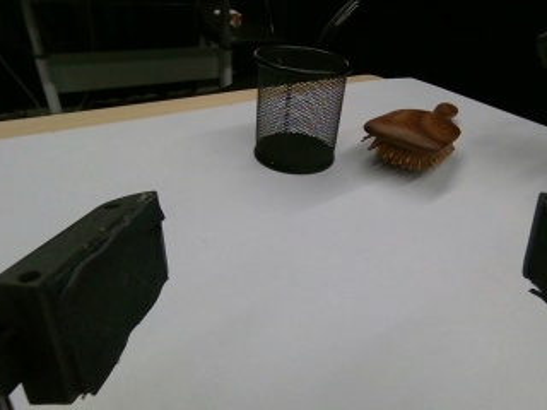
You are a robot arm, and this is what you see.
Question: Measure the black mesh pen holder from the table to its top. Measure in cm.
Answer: about 9.7 cm

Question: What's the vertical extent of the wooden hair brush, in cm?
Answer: about 5.1 cm

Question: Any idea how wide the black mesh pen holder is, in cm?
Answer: about 7.7 cm

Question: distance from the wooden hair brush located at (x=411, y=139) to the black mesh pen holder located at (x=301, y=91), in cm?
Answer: about 11.0 cm

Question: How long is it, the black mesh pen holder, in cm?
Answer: about 12.7 cm

